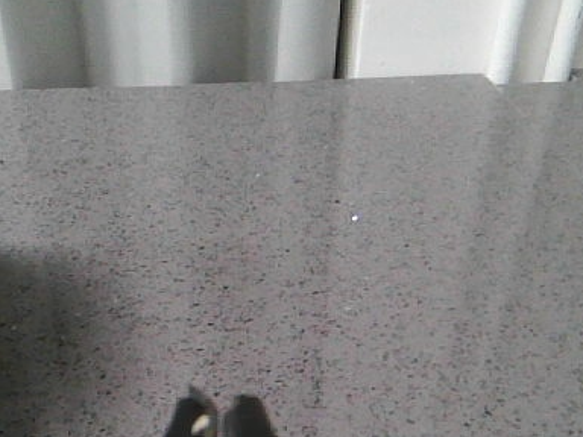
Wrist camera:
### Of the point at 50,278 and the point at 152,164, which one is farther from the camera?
The point at 152,164.

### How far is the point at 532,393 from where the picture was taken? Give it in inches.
About 13.0 inches.

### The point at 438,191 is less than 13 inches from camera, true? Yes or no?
No.

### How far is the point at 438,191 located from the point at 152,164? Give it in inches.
About 7.3 inches.

